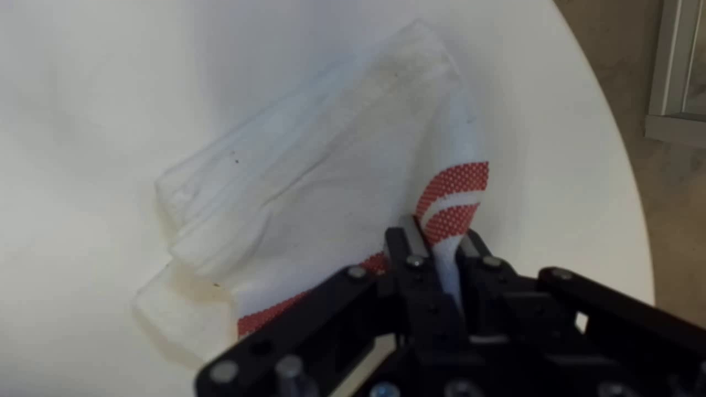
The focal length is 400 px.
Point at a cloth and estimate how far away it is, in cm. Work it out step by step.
Pixel: (356, 155)
Edge pixels: (147, 319), (480, 135)
Apparent span = √((480 − 147)² + (319 − 135)²) = 380 px
Real span ≈ 17.9 cm
Distance = focal length × real span / apparent span = 400 × 17.9 / 380 = 18.8 cm
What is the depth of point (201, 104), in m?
0.18
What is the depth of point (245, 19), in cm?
17.1
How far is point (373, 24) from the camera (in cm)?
18.3
